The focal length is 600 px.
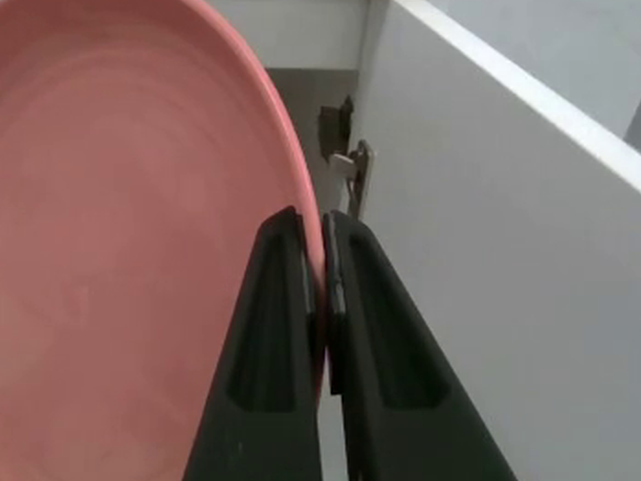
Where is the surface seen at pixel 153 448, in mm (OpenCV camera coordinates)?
(-46, 56, 158)

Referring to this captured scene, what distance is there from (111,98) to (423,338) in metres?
0.109

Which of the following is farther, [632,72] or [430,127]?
[632,72]

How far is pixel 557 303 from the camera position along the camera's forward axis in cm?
22.2

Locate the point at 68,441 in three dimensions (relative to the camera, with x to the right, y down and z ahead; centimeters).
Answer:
(-7.3, 5.8, 16.7)

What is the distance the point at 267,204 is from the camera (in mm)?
138

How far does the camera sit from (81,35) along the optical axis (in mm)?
151

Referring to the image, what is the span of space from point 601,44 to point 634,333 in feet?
3.176

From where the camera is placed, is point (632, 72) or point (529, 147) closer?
point (529, 147)

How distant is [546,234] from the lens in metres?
0.226

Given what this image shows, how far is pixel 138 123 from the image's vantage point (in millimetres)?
155

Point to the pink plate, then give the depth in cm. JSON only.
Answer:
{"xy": [72, 263], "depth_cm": 16.8}

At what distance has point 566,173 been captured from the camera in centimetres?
21.4

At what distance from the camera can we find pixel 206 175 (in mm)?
148

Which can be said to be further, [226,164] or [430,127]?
[430,127]

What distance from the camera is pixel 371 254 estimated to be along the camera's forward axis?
11.1cm

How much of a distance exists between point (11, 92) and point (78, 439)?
10.1 cm

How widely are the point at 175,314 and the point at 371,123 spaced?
239mm
